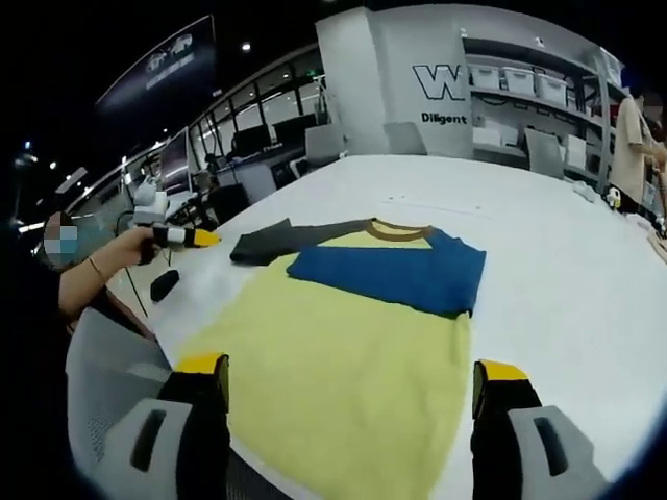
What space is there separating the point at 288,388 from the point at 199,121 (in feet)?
21.595

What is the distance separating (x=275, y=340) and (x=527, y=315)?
1.088 ft

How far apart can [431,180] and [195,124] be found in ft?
21.539

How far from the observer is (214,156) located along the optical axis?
10.601 feet

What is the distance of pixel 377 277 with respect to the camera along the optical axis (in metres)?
0.315

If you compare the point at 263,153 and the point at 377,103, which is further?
the point at 263,153

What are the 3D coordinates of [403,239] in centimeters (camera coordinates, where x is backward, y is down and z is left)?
(-38.5, -3.8, -10.4)

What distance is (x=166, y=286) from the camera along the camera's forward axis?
1.257 ft

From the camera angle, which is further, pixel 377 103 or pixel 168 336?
pixel 377 103

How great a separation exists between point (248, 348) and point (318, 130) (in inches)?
94.65

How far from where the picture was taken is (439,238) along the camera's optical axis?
1.203 ft

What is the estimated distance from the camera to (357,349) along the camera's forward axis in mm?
230

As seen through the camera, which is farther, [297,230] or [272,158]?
[272,158]

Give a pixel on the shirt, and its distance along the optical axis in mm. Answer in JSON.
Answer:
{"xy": [344, 344], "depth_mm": 239}

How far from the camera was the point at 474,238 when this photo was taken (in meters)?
0.359

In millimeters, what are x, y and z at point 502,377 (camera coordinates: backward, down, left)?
(-70, 53, -71)

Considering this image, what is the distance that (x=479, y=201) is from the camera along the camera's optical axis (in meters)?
0.479

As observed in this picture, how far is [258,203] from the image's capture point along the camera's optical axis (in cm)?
73.6
